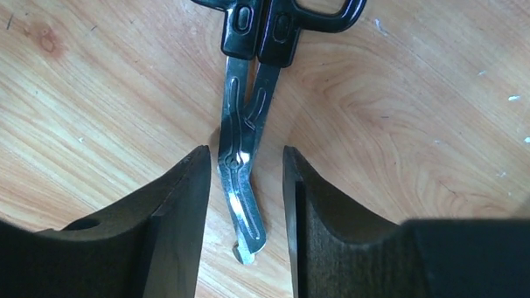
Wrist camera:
[request] Given the gripper's current pointing direction, how far ahead of the fingertips is the scissors?
[reply] Something like 24 mm.
[request] How much do the fingers need to go left or right to get in line with the scissors?
[reply] Looks like 8 mm to the right.
